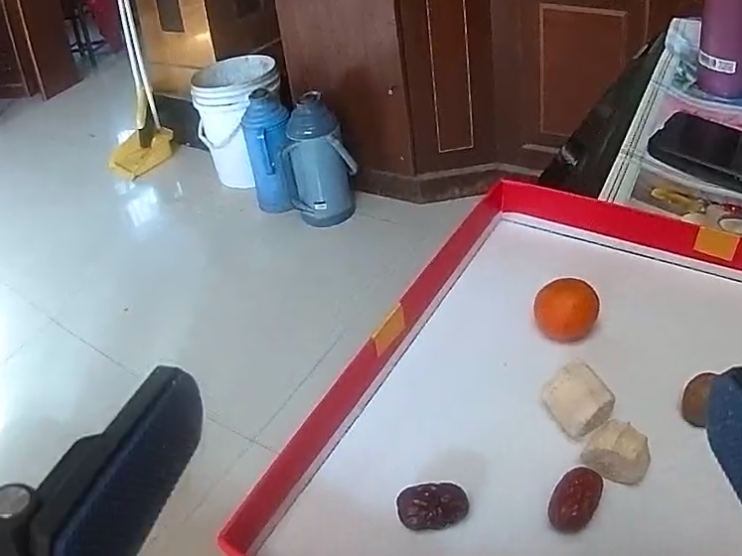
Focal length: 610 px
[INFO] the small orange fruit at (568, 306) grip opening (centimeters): 3.1
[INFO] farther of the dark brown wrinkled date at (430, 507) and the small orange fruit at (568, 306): small orange fruit
